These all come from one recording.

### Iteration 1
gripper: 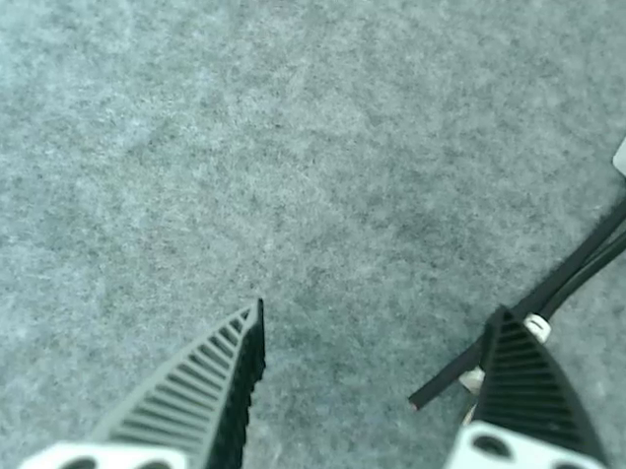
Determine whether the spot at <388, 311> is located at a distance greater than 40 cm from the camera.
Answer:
No
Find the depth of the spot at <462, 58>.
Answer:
Depth: 17.6 cm.
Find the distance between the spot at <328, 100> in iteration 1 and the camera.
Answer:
17.1 cm from the camera.
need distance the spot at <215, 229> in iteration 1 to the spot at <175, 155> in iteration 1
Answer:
Around 3.1 cm.

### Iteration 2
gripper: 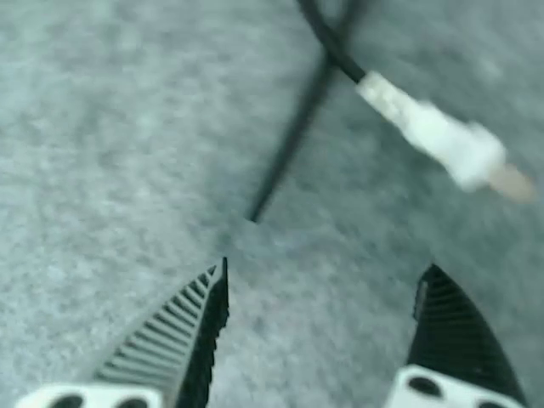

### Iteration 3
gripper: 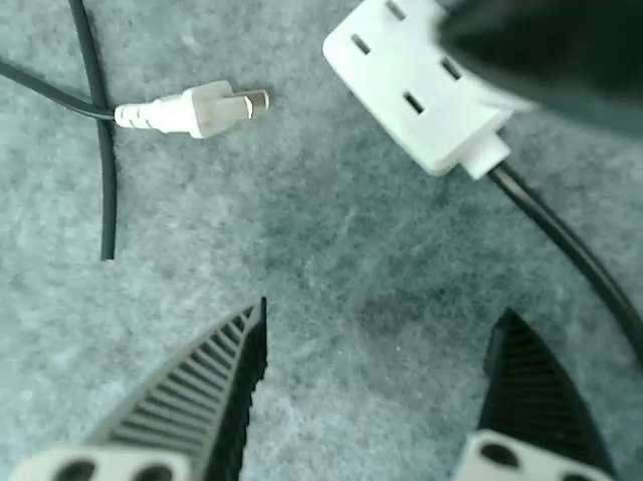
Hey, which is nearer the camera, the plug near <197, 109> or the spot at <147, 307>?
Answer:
It looks like the plug near <197, 109> is nearer.
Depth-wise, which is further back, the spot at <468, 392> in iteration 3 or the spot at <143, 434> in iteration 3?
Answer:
The spot at <468, 392> in iteration 3 is the farther one.

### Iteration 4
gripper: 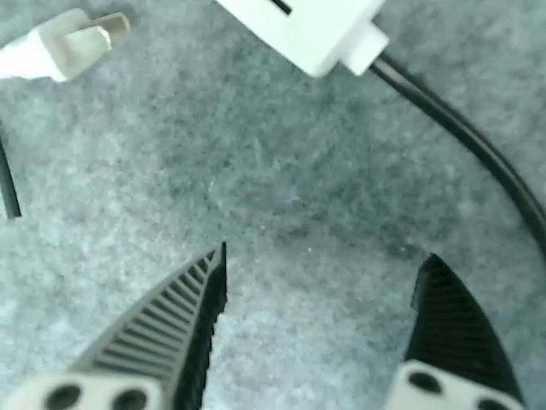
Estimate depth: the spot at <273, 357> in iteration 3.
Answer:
About 13.5 cm from the camera.

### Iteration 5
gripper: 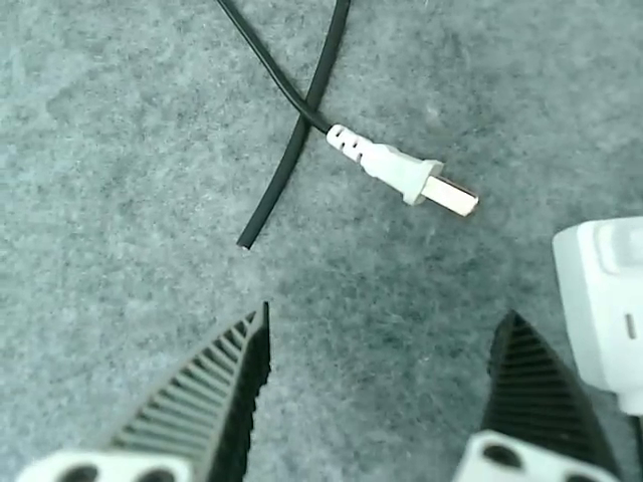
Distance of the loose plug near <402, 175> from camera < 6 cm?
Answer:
No
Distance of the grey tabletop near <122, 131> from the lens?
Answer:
Maybe 14.5 cm.
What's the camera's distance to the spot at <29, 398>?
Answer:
The camera is 14.8 cm from the spot at <29, 398>.

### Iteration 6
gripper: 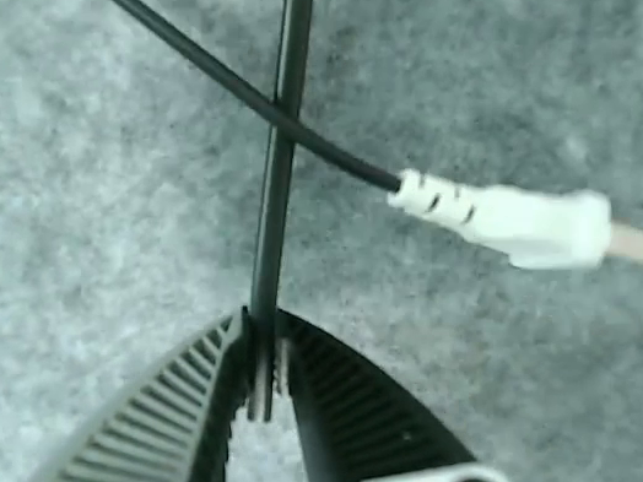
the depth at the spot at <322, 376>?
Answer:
Approximately 10.6 cm.
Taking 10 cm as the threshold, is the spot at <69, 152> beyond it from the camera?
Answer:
Yes
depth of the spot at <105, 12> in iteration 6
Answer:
I'd estimate 12.5 cm.
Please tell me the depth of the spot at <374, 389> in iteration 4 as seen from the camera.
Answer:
It's about 14.7 cm away.
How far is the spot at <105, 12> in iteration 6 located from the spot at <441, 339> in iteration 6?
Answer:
It comes to 11.5 cm.
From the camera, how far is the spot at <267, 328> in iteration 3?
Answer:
About 12.8 cm.
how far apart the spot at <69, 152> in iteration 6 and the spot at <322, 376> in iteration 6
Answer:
I'd say 8.4 cm.
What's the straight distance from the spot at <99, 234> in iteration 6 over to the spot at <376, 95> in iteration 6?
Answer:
Approximately 7.9 cm.
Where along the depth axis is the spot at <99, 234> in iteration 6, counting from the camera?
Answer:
I'd estimate 14.4 cm.
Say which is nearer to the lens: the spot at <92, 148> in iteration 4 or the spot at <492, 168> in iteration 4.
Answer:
the spot at <492, 168> in iteration 4
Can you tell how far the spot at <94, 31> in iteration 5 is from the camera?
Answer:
14.6 cm or so.
